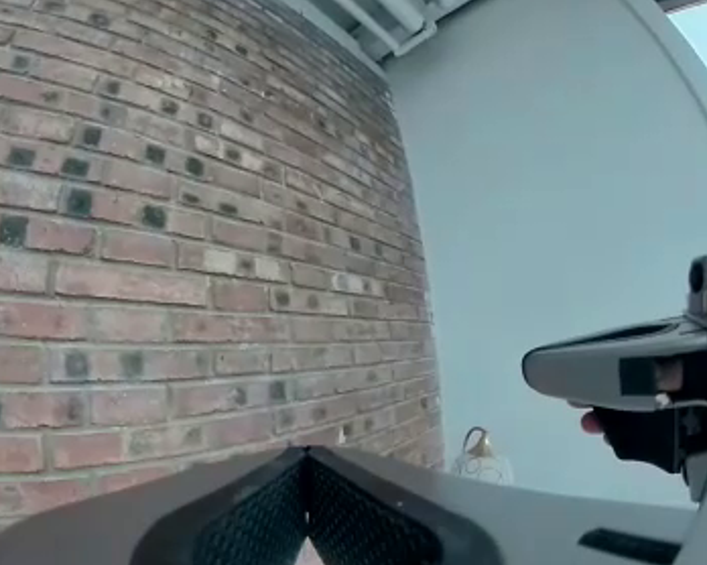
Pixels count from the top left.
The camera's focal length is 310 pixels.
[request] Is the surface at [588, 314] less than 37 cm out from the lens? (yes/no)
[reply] No.
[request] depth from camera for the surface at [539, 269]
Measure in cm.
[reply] Looks like 95.1 cm.
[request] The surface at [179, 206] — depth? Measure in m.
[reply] Approximately 0.459 m.
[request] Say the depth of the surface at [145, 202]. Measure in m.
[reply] About 0.412 m from the camera.
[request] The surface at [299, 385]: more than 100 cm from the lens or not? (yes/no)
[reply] No.
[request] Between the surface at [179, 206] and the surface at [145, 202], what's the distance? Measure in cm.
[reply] Around 6.0 cm.
